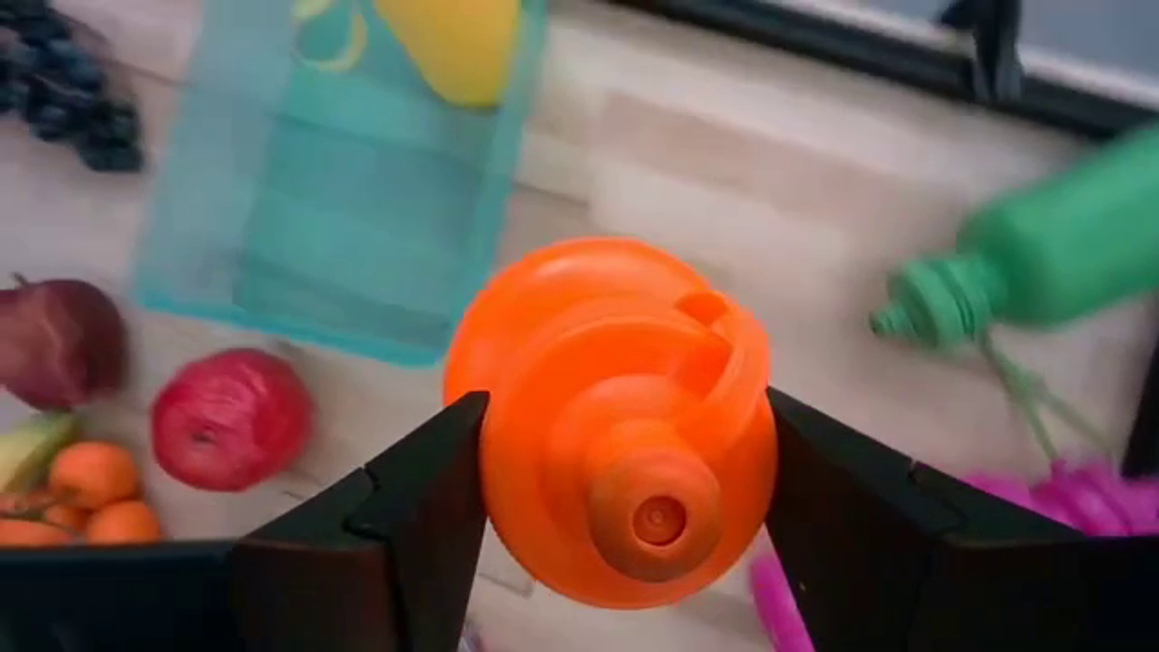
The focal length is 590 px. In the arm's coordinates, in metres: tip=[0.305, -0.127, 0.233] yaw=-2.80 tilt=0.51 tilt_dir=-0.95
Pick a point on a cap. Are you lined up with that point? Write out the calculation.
Cap: pixel (511, 412)
Spot straight below the gripper: (632, 426)
Offset right in the image: about -0.017 m
Offset up in the image: about 0.003 m
Image right, in the arm's axes = (cos(yaw), sin(yaw)) = (cos(-2.80), sin(-2.80)) = (-0.942, -0.335)
Image up, in the arm's axes = (-sin(yaw), cos(yaw)) = (0.335, -0.942)
Move = offset right * image right + offset up * image up = -0.017 * (-0.942, -0.335) + 0.003 * (0.335, -0.942) = (0.017, 0.003) m
New position = tip + move = (0.305, -0.127) + (0.017, 0.003) = (0.322, -0.124) m
Length of the move = sqrt(0.017^2 + 0.003^2) = 0.017 m
Lined up (within 0.02 m)? 0.017 < 0.02, so yes
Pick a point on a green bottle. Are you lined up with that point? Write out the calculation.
Green bottle: pixel (1042, 245)
Spot straight below the gripper: (632, 426)
Offset right in the image: about 0.181 m
Offset up in the image: about 0.079 m
Image right, in the arm's axes = (cos(yaw), sin(yaw)) = (cos(-2.80), sin(-2.80)) = (-0.942, -0.335)
Image up, in the arm's axes = (-sin(yaw), cos(yaw)) = (0.335, -0.942)
Move = offset right * image right + offset up * image up = 0.181 * (-0.942, -0.335) + 0.079 * (0.335, -0.942) = (-0.144, -0.135) m
New position = tip + move = (0.305, -0.127) + (-0.144, -0.135) = (0.161, -0.262) m
Length of the move = sqrt((-0.144)^2 + (-0.135)^2) = 0.197 m
Lined up (within 0.02 m)? 0.197 >= 0.02, so no
